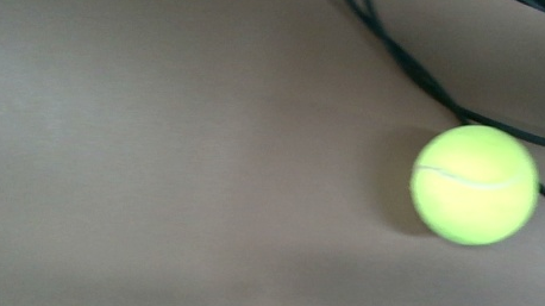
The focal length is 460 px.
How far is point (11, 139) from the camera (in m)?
0.24
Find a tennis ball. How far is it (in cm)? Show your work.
Pixel: (474, 186)
Opposite edges: (411, 185), (538, 185)
Apparent size = 538 - 411 = 127 px
True size ~ 6.7 cm
Depth = focal length * true size / apparent size = 460 * 6.7 / 127 = 24.3 cm
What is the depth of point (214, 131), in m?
0.26
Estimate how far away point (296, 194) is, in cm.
27.1
